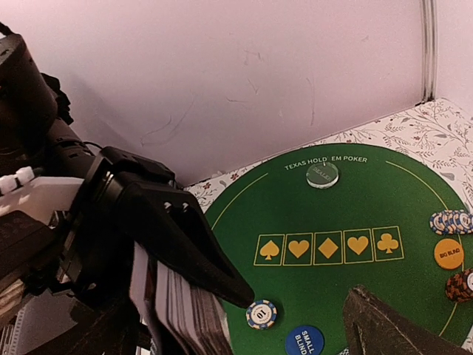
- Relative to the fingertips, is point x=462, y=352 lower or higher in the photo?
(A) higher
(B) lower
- B
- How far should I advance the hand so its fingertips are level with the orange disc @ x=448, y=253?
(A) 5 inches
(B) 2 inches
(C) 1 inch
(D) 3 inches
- A
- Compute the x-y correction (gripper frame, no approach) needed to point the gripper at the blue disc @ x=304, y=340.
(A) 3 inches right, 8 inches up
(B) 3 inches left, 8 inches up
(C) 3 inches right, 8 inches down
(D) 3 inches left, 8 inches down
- C
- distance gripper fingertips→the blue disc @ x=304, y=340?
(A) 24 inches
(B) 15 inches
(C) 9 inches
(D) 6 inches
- C
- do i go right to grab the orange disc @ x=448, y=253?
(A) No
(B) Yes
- B
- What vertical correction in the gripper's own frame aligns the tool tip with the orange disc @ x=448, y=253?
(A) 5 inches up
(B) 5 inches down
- B
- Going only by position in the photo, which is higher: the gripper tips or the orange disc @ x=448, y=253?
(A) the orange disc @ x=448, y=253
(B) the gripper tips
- A
